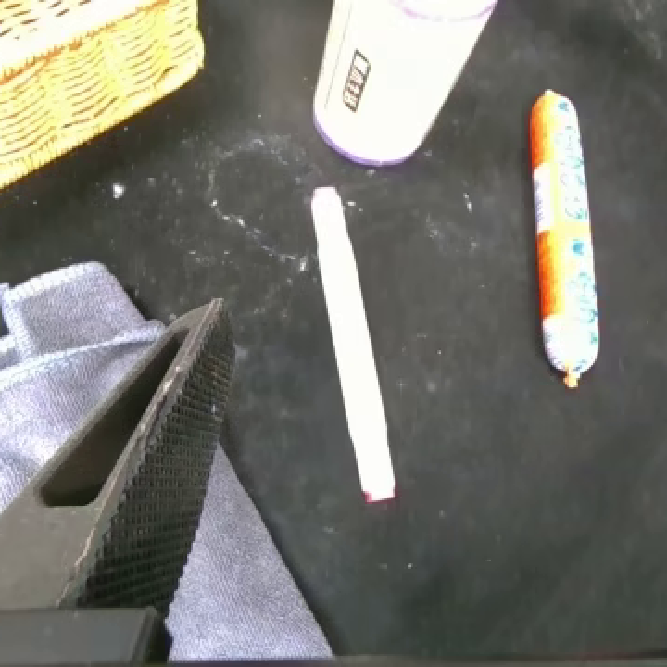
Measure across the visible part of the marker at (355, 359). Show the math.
Actual size ≈ 15.6 cm
Endpoints: (322, 187), (382, 500)
Size in the image = √((382 − 322)² + (500 − 187)²) = 319 px
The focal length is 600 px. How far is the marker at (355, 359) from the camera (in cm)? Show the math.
Distance = focal length × actual size ÷ size in the image = 600 × 15.6 ÷ 319 = 29.3 cm
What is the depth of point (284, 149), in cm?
31.1
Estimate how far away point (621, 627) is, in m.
0.282
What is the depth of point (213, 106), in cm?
30.6
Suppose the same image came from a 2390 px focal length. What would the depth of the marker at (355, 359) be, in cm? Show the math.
Distance = focal length × actual size ÷ size in the image = 2390 × 15.6 ÷ 319 = 116.9 cm
